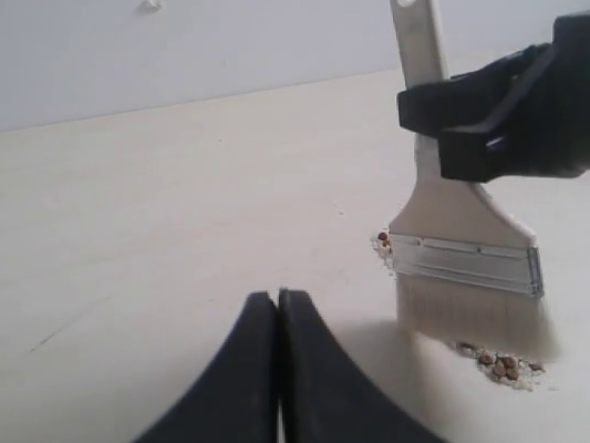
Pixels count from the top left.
the beans at <501, 366>/the ferrule at <467, 261> farther from lens: the beans
camera depth of the tabletop at <142, 222>: 48 centimeters
closest between the point at <122, 191> and the point at <435, 234>: the point at <435, 234>
direct distance the point at <301, 430>–the point at <435, 234>: 22 centimeters
the point at <384, 339> depth from viewpoint: 37 centimeters
true distance the tabletop at <142, 222> to the point at <421, 292>: 28 centimeters
nearer to lens (the point at <376, 407> / the point at <421, 292>): the point at <376, 407>
